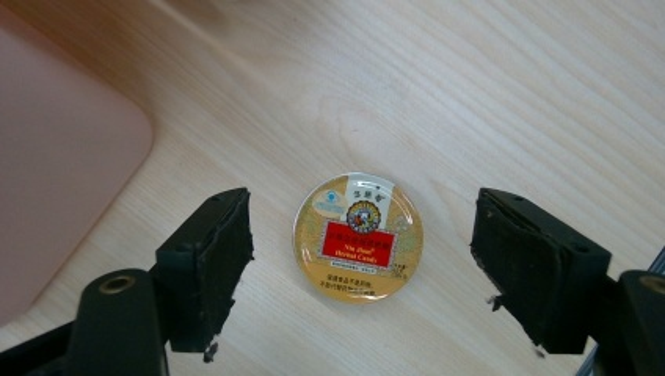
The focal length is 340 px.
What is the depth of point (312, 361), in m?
0.202
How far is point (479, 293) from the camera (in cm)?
20.7
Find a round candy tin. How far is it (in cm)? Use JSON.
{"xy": [358, 226], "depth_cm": 18.2}
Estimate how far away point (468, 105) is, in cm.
21.1
